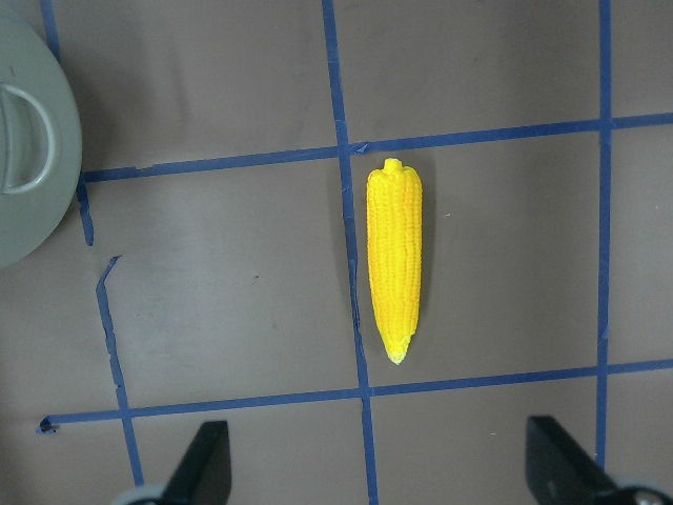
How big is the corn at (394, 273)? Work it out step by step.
Physical size ≈ 18.6 cm
Opposite edges: (394, 159), (394, 362)
Size in pixels = 362 - 159 = 203 px
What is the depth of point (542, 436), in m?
0.13
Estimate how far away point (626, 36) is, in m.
0.42
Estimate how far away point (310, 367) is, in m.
0.49
